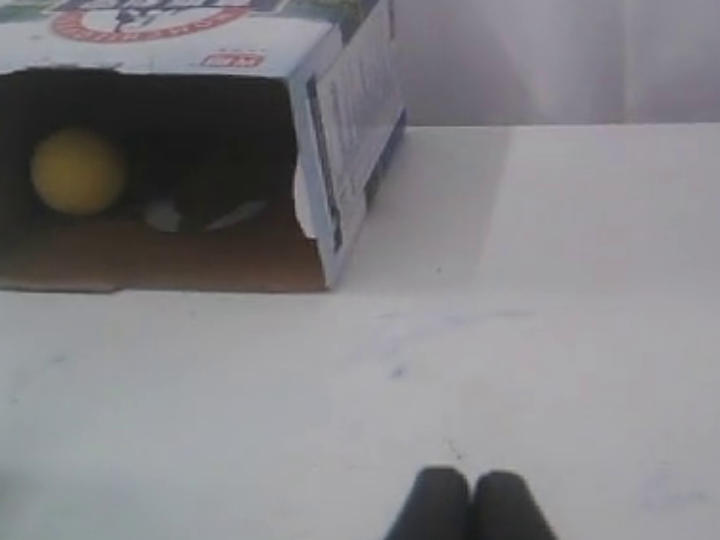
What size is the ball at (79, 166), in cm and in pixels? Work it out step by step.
True size ≈ 5.7 cm
Endpoints: (79, 129), (79, 215)
Size in pixels = 215 - 129 = 86 px
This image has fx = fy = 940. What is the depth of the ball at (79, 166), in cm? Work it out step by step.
Distance from the camera = focal length · true size / size in pixels = 940 · 5.7 / 86 = 62.3 cm
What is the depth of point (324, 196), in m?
0.529
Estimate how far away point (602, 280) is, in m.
0.540
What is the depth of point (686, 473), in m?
0.412
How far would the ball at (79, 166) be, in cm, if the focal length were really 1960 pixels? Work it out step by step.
Distance from the camera = focal length · true size / size in pixels = 1960 · 5.7 / 86 = 129.9 cm
